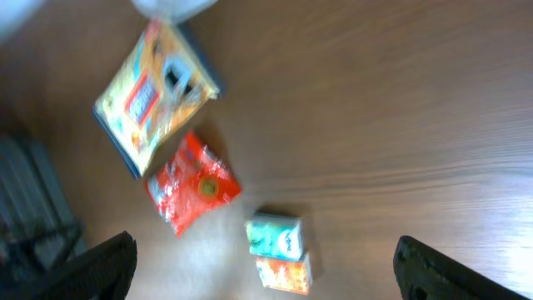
Input: If someone slid the orange-edged box seen at <286, 275> over to the red snack bag seen at <193, 186>, would it travel up or down in the frame?
Output: up
Input: What horizontal direction, left or right, takes the red snack bag seen at <193, 186> to the orange-edged box seen at <286, 275> in this picture?
Output: right
Input: Looking at this image, if the gripper moves 6 in forward, will the fingertips stop short of the red snack bag seen at <193, 186>? (Y/N)
Output: Y
